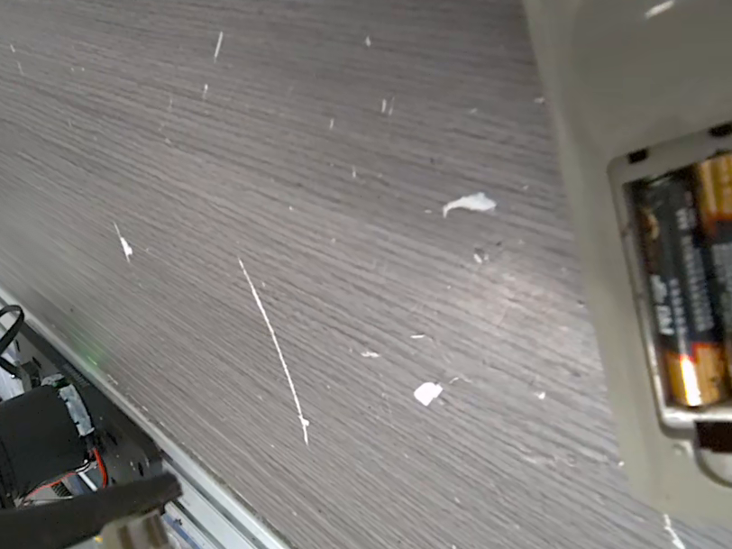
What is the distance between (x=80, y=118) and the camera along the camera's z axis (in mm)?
310

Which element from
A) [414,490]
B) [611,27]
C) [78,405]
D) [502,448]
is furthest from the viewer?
[78,405]

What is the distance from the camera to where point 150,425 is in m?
0.352

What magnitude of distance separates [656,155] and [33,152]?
0.351 m

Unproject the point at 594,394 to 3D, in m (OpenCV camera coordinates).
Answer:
(0.059, 0.031, 0.170)

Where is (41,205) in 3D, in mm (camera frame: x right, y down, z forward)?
(-211, -41, 374)

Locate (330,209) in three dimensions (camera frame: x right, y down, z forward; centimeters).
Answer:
(-1.4, -1.9, 21.3)

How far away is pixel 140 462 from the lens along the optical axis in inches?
14.01

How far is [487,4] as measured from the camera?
0.165m

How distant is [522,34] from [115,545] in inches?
5.50

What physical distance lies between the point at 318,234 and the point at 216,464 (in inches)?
6.13

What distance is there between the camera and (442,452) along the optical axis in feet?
0.681

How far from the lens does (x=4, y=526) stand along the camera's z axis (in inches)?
3.61

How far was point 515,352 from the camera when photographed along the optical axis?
0.181 m

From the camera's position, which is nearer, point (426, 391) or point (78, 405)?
point (426, 391)

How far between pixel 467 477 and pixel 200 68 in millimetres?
172

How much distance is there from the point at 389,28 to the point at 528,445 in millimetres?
119

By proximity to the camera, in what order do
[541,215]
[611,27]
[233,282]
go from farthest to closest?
[233,282]
[541,215]
[611,27]

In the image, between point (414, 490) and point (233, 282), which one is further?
point (233, 282)

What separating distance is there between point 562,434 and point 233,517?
20.5cm

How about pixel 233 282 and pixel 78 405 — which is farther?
pixel 78 405

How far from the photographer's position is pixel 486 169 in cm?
17.5

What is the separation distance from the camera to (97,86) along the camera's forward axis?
29.0 centimetres
